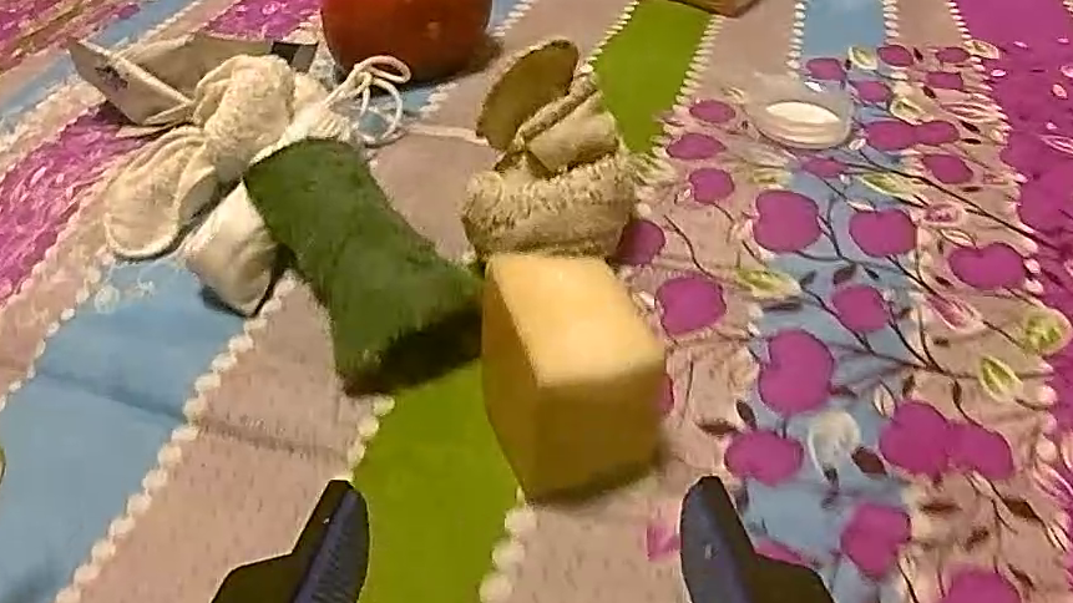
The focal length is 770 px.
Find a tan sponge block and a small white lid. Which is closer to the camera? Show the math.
Tan sponge block: pixel (570, 369), depth ≈ 15.7 cm
Small white lid: pixel (796, 110), depth ≈ 29.0 cm
Comparison: 15.7 < 29.0
Closer: tan sponge block
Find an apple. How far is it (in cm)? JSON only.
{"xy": [408, 4], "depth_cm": 31.3}
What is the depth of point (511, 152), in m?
0.229
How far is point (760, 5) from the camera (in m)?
0.371
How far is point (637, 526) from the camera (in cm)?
17.3
